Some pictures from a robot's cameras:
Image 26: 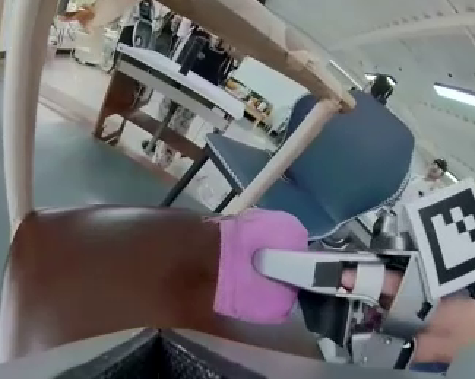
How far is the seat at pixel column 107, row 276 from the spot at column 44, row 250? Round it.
In the real scene, the seat at pixel column 107, row 276 and the spot at column 44, row 250 are separated by 7 cm, point to point.

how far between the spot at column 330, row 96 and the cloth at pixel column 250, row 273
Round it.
From the spot at column 330, row 96 to the cloth at pixel column 250, row 273 it is 25 cm.

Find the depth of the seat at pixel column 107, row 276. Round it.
The camera sees the seat at pixel column 107, row 276 at a depth of 17 cm.

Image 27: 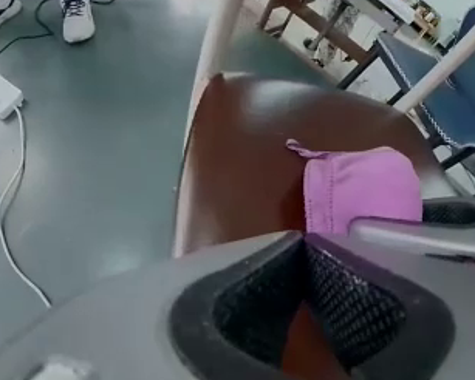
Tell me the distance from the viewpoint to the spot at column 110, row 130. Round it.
From the viewpoint of this photo, the spot at column 110, row 130 is 61 cm away.

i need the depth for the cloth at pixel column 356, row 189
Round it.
As far as I can tell, the cloth at pixel column 356, row 189 is 15 cm from the camera.

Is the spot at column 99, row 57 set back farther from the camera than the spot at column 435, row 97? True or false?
true

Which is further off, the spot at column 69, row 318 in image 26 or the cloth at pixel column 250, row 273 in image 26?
As for the spot at column 69, row 318 in image 26 and the cloth at pixel column 250, row 273 in image 26, the farther away is the cloth at pixel column 250, row 273 in image 26.

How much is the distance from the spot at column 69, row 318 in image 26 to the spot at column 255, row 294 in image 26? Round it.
Going straight from the spot at column 69, row 318 in image 26 to the spot at column 255, row 294 in image 26 covers 16 cm.

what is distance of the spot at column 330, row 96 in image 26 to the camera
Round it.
The image puts the spot at column 330, row 96 in image 26 at a depth of 30 cm.

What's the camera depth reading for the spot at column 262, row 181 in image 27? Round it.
As far as I can tell, the spot at column 262, row 181 in image 27 is 20 cm from the camera.

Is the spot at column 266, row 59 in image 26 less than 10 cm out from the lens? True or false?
false

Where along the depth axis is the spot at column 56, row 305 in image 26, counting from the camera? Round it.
The camera is separated from the spot at column 56, row 305 in image 26 by 12 cm.

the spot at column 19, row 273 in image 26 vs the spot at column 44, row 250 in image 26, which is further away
For the spot at column 19, row 273 in image 26 versus the spot at column 44, row 250 in image 26, the deeper object is the spot at column 44, row 250 in image 26.

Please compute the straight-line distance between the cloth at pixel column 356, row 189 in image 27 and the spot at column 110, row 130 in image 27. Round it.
A straight line from the cloth at pixel column 356, row 189 in image 27 to the spot at column 110, row 130 in image 27 would be 64 cm long.

